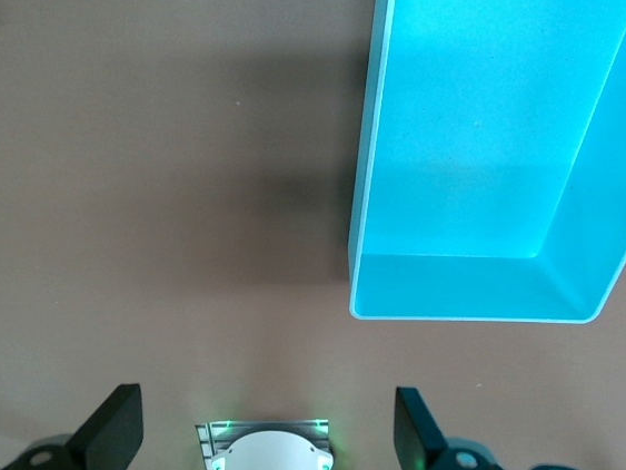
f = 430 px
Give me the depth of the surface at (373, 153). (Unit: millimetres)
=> 333 mm
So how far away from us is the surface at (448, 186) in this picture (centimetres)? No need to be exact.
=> 45 cm
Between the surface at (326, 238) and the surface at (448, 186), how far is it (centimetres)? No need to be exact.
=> 14 cm
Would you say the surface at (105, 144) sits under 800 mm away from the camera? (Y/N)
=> Y
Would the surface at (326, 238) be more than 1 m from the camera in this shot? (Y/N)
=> N
